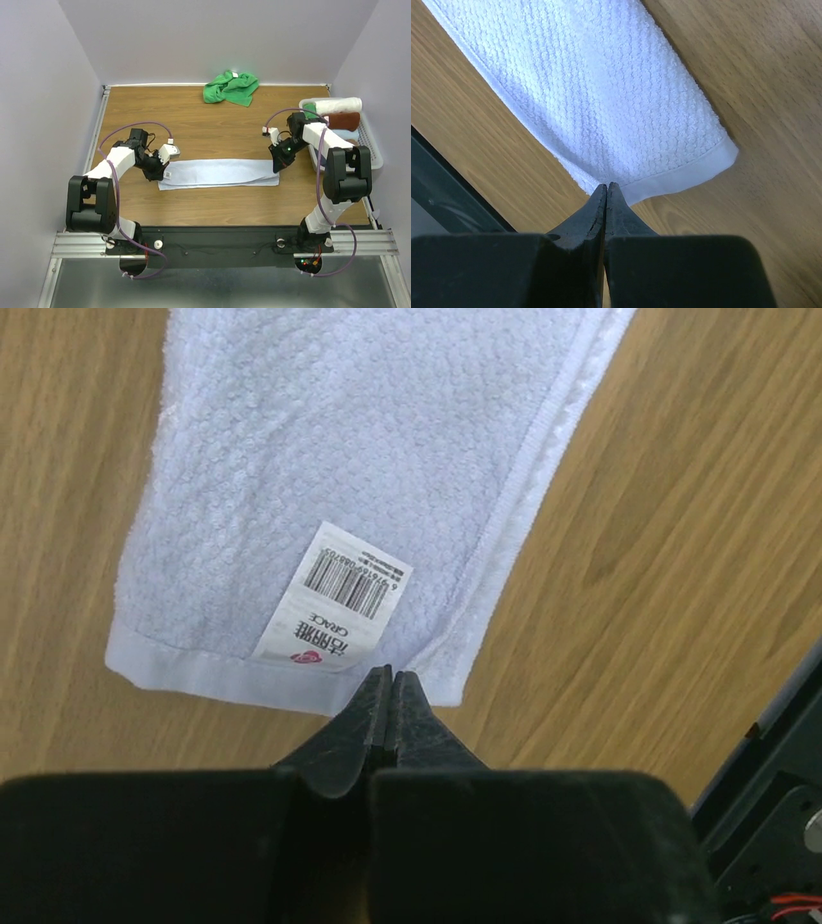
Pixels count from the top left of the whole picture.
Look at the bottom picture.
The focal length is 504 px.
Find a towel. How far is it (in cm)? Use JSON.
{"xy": [348, 451], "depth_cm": 15.3}
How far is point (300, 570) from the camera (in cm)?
16.2
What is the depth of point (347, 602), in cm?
16.9
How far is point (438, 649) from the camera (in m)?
0.180
